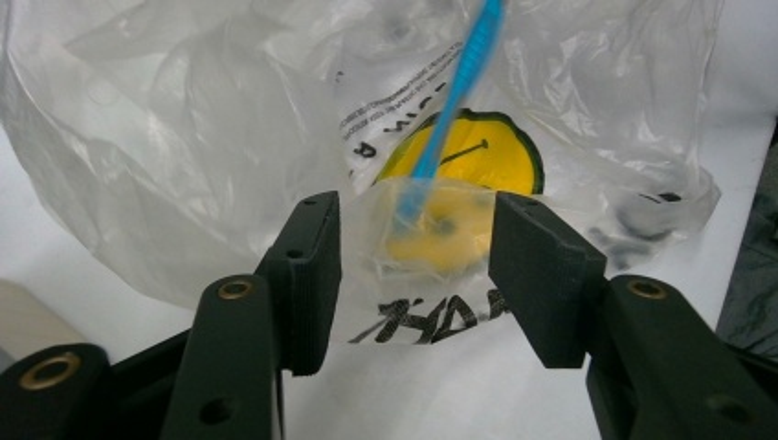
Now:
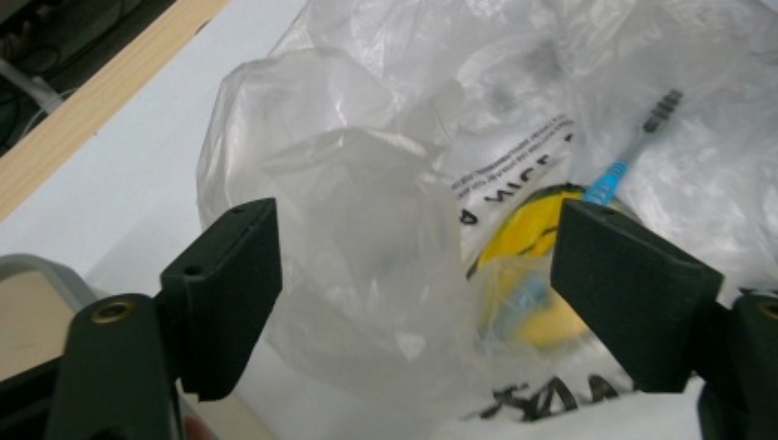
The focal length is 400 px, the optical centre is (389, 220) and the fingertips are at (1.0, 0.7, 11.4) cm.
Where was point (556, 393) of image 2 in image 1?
[457, 311]
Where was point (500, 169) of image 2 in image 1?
[399, 100]
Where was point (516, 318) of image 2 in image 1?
[412, 237]
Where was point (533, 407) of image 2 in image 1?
[432, 326]
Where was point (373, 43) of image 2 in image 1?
out of view
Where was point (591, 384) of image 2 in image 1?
[490, 298]
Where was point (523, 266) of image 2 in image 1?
[420, 186]
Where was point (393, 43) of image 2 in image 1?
out of view
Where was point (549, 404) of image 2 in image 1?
[449, 322]
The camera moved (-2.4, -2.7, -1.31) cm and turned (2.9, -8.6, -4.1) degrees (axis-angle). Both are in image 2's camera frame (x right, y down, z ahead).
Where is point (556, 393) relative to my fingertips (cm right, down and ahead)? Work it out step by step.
Same point in image 1: (457, 311)
Lens distortion: small
With the camera's turn undone = (457, 311) rotated by (-2.9, 8.6, 4.1) degrees = (514, 344)
Parallax in y = 344 - 393 = -49 px
Pixels from centre = 344 - 220 = 124 px
Depth = (focal length × move down - pixels from centre × move ahead) / parallax = (400 × (-2.7) - 124 × (-1.31)) / (-49) = (-1080 - (-162.44)) / (-49) = -917.56 / (-49) = 18.7 cm
Right of the camera = (x - centre x) × depth / focal length = (556 - 389) × 18.7 / 400 = 7.8 cm
Down from the camera = (y - centre y) × depth / focal length = (393 - 220) × 18.7 / 400 = 8.1 cm
Offset = (right, down, depth) - fingertips = (7.8, 8.1, 18.7) - (1.0, 0.7, 11.4) = (6.8, 7.4, 7.3) cm
Would closing now pinch that exact spot? no
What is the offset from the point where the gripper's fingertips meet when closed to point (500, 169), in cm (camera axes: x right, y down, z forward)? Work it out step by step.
Same point in image 1: (399, 100)
Lens distortion: small
With the camera's turn undone = (399, 100) rotated by (-2.9, 8.6, 4.1) degrees = (467, 123)
Parallax in y = 123 - 169 = -46 px
Pixels from centre = 123 - 220 = -97 px
Depth = (focal length × move down - pixels from centre × move ahead) / parallax = (400 × (-2.7) - (-97) × (-1.31)) / (-46) = (-1080 - 127.07) / (-46) = -1207.07 / (-46) = 26.2 cm
Right of the camera = (x - centre x) × depth / focal length = (500 - 389) × 26.2 / 400 = 7.3 cm
Down from the camera = (y - centre y) × depth / focal length = (169 - 220) × 26.2 / 400 = -3.3 cm
Offset = (right, down, depth) - fingertips = (7.3, -3.3, 26.2) - (1.0, 0.7, 11.4) = (6.3, -4.0, 14.8) cm
Would closing now pinch that exact spot? no
